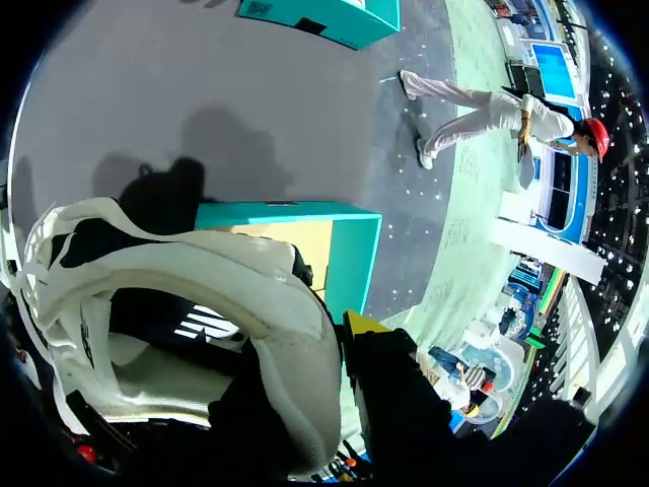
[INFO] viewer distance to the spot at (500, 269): 5.38 metres
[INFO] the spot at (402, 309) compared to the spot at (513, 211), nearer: The spot at (402, 309)
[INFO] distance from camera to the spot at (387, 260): 1.79 metres
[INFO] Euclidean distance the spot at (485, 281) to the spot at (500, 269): 1.81 metres
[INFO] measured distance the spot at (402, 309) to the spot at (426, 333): 1.44 metres
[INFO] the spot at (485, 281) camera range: 4.47 metres
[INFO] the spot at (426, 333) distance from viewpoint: 3.09 metres
